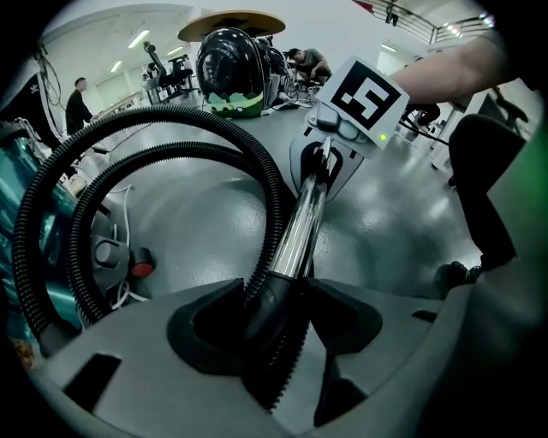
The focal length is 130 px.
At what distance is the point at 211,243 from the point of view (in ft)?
0.73

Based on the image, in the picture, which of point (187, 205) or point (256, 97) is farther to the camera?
point (256, 97)

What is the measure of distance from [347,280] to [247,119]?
0.72 meters

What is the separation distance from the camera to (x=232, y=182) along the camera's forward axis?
0.30m

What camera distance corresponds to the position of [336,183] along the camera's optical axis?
0.634ft

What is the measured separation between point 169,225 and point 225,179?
17.1cm

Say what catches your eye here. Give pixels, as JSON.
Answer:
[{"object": "hose cuff", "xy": [272, 294]}]

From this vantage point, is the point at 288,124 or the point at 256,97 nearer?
the point at 256,97

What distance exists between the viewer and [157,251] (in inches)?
7.98

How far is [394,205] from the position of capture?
0.30 metres

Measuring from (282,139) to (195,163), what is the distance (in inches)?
12.23

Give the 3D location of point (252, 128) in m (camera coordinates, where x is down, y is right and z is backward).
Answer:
(-0.372, -0.093, -0.477)

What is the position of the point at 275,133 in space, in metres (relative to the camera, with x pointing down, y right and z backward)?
(-0.327, 0.004, -0.456)

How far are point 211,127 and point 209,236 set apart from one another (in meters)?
0.19

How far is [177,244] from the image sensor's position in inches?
8.50

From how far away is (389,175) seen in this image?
1.238 ft

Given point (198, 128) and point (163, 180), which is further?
point (198, 128)

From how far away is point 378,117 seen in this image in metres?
0.09
